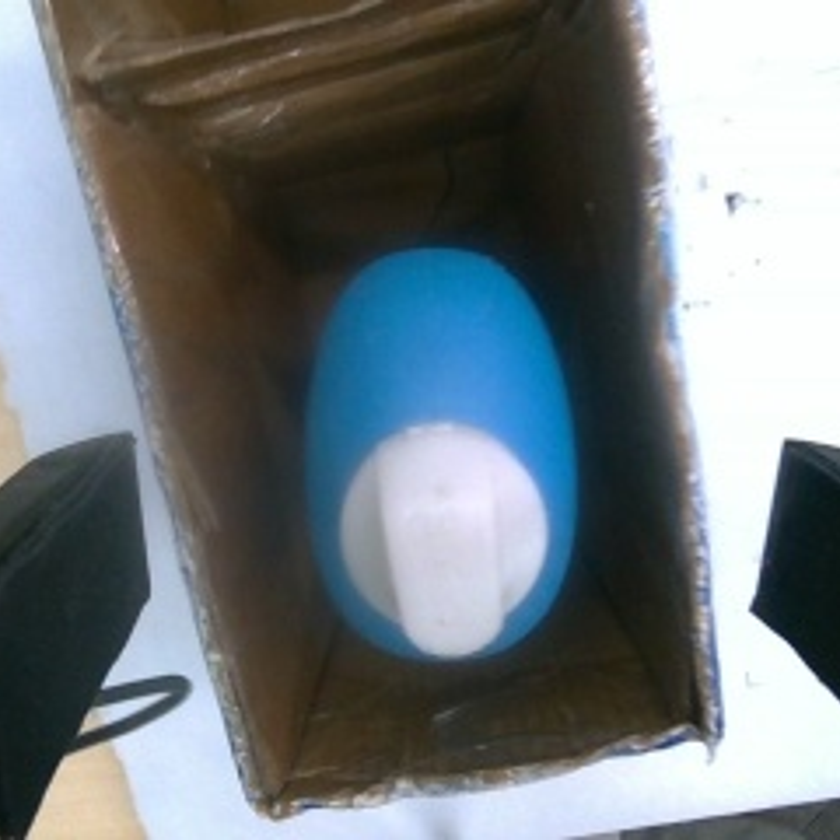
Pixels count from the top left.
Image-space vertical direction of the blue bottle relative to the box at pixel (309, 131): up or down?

down

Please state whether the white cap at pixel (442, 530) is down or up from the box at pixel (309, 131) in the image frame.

down

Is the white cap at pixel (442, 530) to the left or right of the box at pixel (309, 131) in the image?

right

